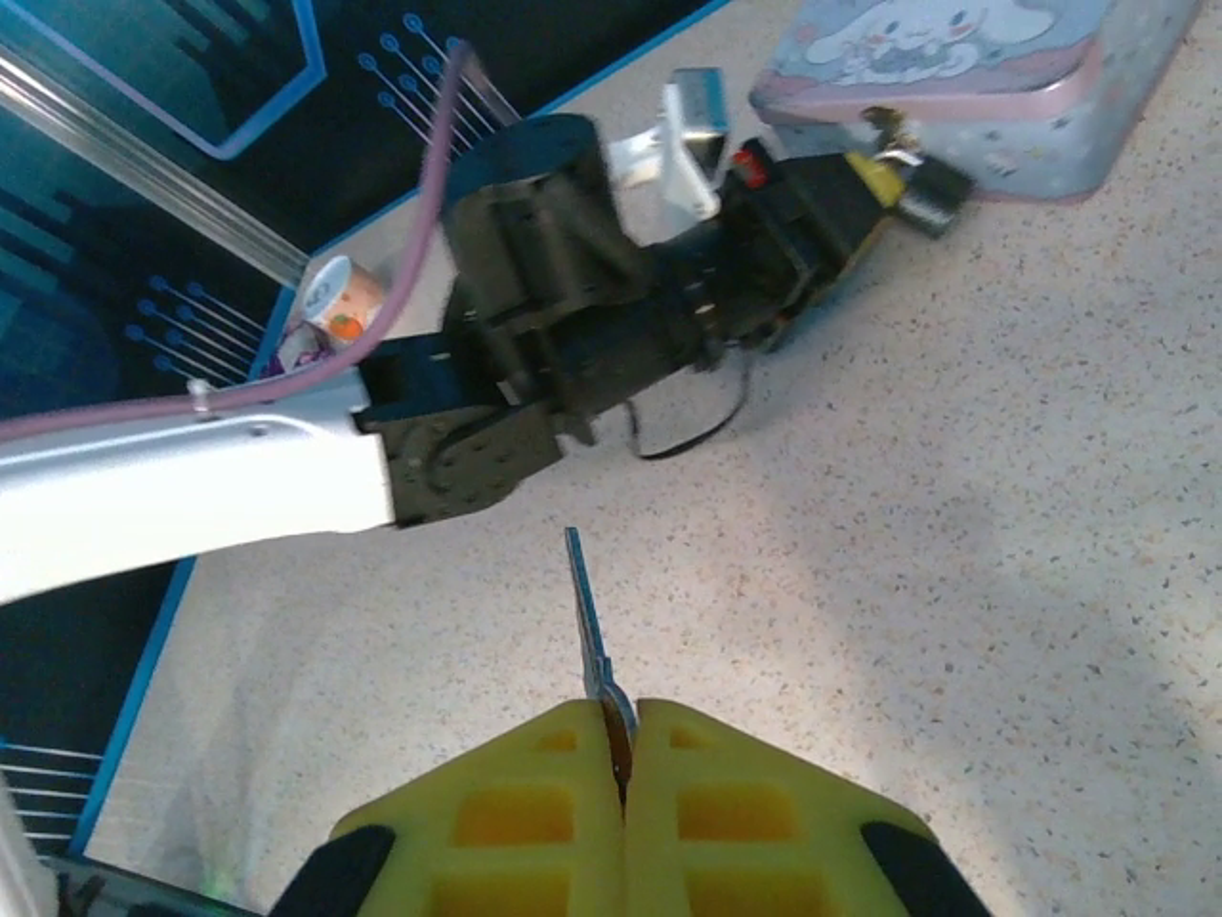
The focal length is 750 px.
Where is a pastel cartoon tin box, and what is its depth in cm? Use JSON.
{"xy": [1020, 90], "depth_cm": 30.6}
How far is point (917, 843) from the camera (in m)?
0.06
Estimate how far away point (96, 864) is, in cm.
65.6
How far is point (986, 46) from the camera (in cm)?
32.7
